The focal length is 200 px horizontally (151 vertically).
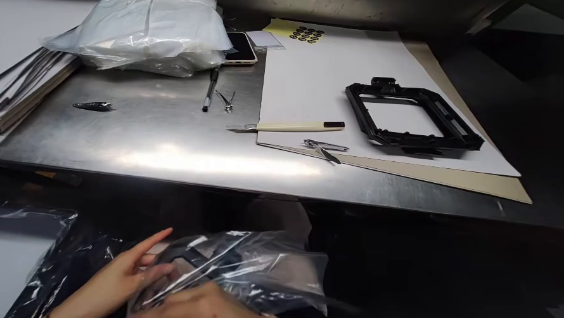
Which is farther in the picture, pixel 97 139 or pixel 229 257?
pixel 229 257

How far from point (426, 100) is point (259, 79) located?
10.48 inches

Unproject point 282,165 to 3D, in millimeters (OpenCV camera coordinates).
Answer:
(-1, 11, 262)

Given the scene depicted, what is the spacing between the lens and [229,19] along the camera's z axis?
0.398 meters

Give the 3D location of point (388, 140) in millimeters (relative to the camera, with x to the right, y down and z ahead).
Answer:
(126, -34, 300)

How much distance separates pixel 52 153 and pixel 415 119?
1.652 feet

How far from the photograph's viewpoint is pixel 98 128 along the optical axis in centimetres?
20.7

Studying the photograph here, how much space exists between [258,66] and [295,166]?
0.260m

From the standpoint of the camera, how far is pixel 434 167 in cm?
32.9

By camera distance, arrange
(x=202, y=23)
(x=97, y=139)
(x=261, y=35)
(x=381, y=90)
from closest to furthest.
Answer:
(x=97, y=139) < (x=202, y=23) < (x=381, y=90) < (x=261, y=35)

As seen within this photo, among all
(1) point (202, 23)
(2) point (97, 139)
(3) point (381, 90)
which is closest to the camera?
(2) point (97, 139)

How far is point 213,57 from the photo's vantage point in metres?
0.280

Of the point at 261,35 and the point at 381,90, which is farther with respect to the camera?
the point at 261,35

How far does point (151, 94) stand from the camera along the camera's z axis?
0.845 ft

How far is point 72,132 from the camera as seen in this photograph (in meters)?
0.192

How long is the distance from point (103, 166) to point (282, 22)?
1.891ft

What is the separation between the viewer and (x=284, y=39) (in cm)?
42.3

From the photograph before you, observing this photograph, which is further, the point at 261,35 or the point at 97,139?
the point at 261,35

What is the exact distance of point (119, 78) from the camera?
25.8cm

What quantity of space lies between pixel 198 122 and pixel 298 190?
17.0 cm

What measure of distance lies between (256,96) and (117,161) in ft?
0.767

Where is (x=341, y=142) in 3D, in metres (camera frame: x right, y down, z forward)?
(0.076, -0.031, 0.303)

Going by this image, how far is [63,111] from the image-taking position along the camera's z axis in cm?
19.8
